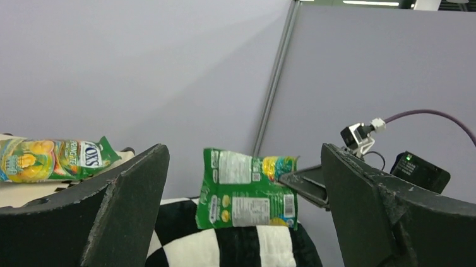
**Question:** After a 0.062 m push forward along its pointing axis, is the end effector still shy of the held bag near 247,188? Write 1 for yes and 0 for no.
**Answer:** 1

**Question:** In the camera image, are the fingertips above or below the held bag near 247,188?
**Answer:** Above.

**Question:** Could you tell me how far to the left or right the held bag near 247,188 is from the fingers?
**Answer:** 0.004 m to the right.

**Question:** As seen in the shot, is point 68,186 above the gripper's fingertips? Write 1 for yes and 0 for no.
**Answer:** 0.

